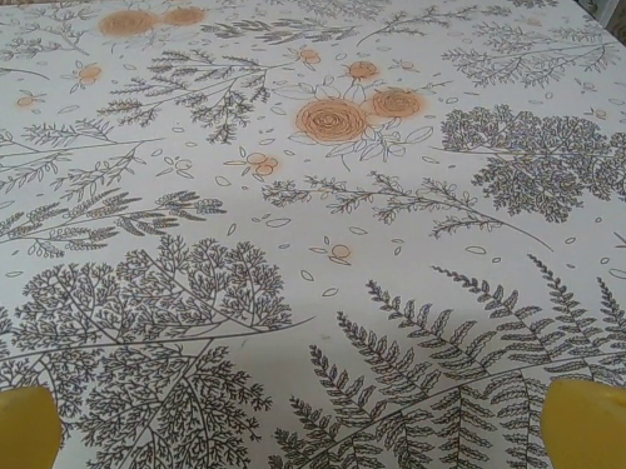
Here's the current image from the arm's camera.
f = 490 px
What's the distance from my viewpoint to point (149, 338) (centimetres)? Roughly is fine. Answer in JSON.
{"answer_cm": 18}
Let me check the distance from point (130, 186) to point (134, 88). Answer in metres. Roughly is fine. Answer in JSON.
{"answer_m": 0.09}
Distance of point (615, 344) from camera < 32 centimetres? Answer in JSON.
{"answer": true}
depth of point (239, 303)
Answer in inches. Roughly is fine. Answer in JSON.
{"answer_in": 8}
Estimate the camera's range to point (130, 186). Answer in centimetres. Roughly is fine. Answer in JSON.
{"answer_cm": 23}
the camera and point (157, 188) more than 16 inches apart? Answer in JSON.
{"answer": false}
